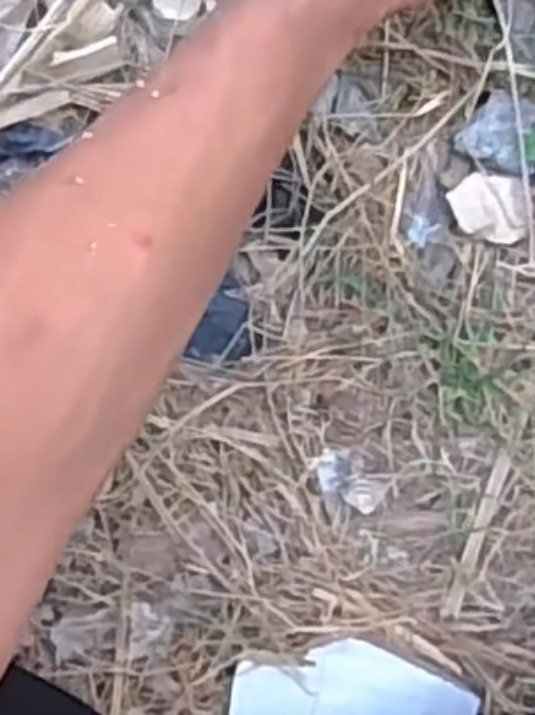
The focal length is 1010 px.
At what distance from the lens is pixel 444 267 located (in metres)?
0.402

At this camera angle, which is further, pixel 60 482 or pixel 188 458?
pixel 188 458

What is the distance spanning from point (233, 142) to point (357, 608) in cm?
21.8

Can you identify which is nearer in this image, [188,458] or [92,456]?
[92,456]

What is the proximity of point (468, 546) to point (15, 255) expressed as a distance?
0.829 ft

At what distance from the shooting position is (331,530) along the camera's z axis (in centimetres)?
41.9

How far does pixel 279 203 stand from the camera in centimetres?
39.9

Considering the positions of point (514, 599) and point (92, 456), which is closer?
point (92, 456)

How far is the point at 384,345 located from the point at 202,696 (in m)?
0.157

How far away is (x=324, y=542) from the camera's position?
0.419 m

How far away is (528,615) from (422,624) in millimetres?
43

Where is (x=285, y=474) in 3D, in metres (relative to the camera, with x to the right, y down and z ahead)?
(0.007, 0.046, 0.418)

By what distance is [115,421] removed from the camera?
0.238m

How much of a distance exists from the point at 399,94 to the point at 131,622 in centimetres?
24.4

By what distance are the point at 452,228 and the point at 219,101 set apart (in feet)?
0.525

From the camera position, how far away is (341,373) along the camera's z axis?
0.415 metres

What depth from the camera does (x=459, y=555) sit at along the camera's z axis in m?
0.413

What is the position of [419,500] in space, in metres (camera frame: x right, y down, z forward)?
(0.060, 0.056, 0.417)

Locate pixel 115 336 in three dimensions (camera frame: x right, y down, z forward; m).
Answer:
(-0.035, -0.005, 0.232)

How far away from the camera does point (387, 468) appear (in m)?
0.413

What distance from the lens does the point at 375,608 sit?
415mm
